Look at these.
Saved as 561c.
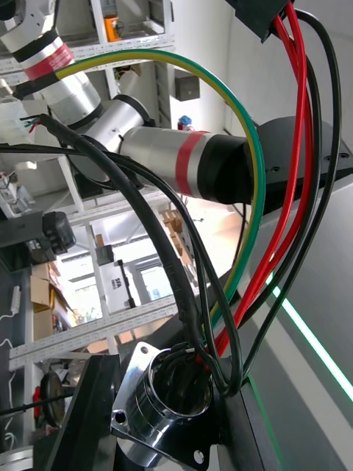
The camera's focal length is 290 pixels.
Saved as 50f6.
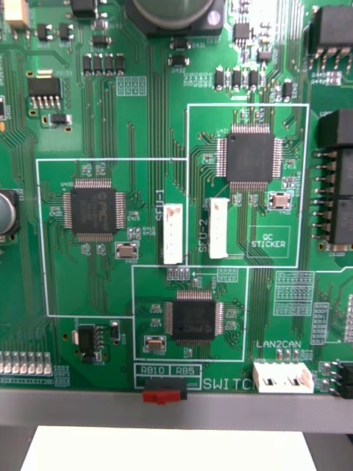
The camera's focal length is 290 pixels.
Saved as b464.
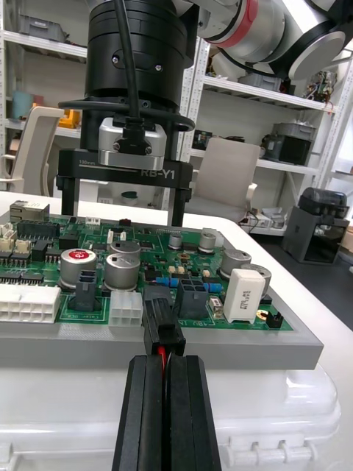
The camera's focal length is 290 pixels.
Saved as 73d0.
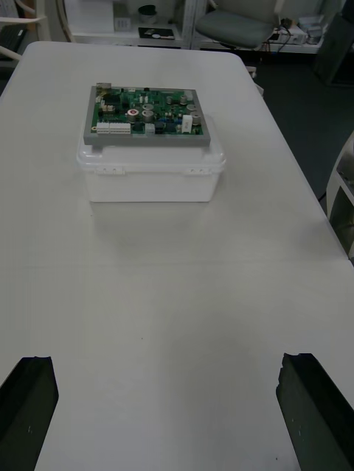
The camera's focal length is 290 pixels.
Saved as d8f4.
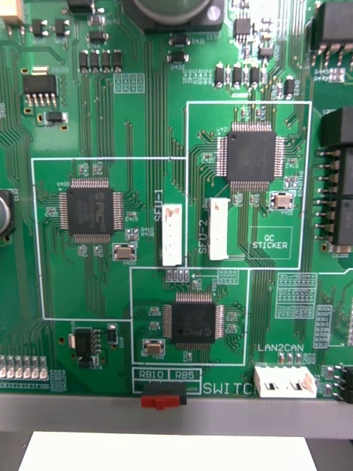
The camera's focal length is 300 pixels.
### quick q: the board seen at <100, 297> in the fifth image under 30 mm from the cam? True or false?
False

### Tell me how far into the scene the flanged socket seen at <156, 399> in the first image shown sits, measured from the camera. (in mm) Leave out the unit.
86

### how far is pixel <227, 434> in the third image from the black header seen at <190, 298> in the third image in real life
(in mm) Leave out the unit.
74

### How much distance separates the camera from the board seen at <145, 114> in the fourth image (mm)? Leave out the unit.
471

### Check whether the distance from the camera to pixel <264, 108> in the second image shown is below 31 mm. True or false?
False

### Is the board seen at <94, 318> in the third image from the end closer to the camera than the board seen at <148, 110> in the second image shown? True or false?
False

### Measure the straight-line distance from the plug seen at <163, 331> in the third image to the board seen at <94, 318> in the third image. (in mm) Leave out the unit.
36

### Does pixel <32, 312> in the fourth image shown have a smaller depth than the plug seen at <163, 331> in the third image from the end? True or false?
False

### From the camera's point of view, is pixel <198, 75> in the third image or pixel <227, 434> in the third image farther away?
pixel <198, 75> in the third image

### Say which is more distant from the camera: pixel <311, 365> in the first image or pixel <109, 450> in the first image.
pixel <311, 365> in the first image

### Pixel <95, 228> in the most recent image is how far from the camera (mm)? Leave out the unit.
64

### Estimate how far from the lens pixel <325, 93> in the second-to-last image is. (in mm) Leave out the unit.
2593

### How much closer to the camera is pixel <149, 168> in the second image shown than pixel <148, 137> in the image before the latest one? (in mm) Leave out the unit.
384

